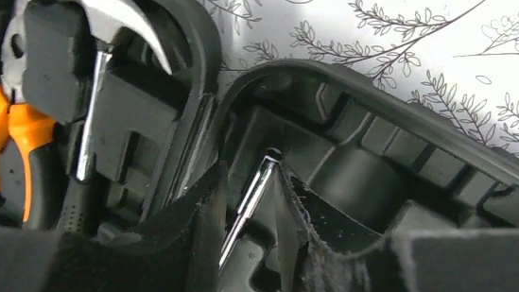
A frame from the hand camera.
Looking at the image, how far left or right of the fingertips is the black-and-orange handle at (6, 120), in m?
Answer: Left by 0.13 meters
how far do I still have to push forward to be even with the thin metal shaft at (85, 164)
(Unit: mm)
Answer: About 20 millimeters
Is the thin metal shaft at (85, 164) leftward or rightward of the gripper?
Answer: Left
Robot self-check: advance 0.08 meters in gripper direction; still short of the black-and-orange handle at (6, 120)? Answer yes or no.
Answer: No
